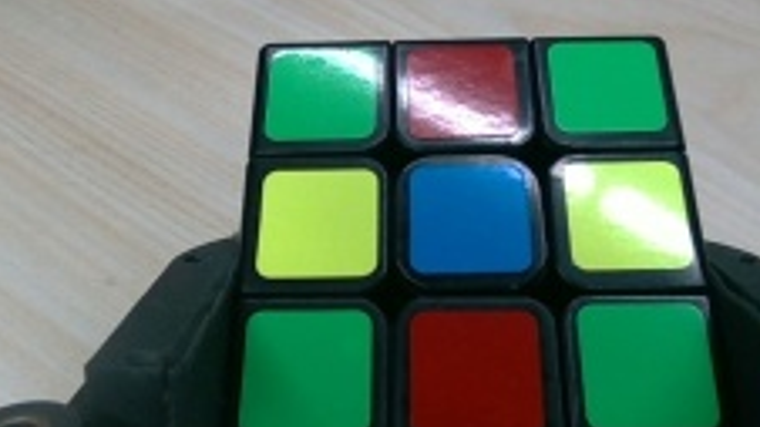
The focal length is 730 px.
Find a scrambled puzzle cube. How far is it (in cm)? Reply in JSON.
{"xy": [475, 317], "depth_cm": 8.2}
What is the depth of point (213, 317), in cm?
7.8
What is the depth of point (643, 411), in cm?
7.8
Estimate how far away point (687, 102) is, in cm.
18.9
